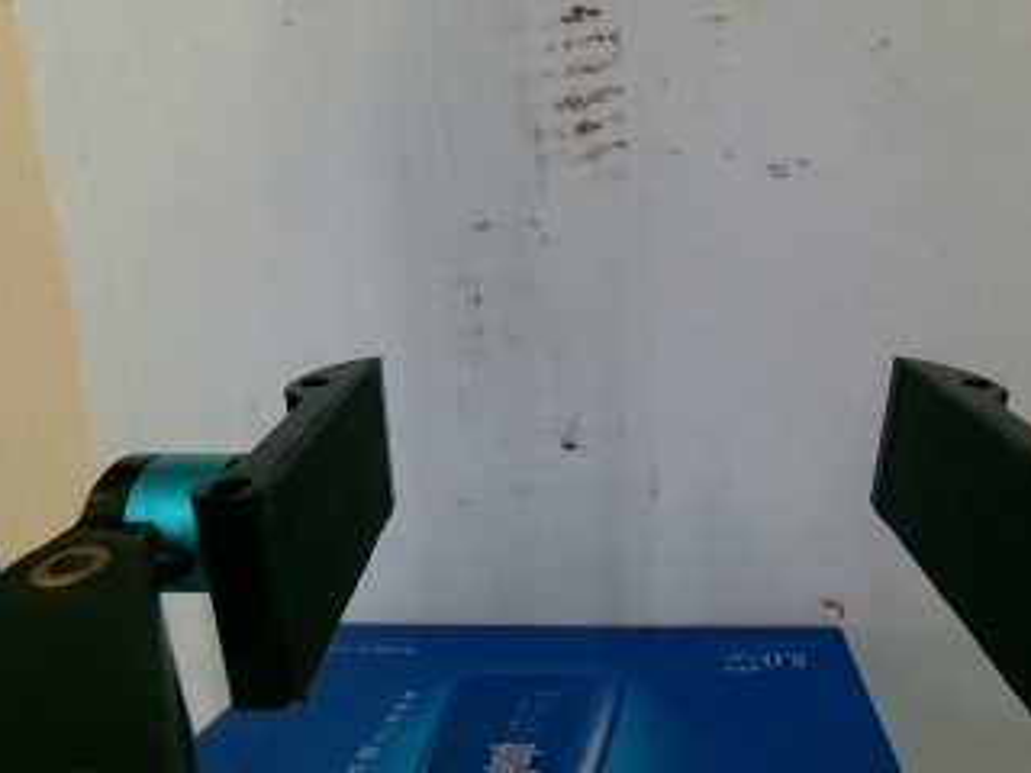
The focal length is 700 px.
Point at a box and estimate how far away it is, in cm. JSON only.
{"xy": [439, 700], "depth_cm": 27.2}
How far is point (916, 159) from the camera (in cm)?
27.5
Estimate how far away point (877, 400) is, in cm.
29.0
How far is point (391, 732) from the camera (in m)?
0.25
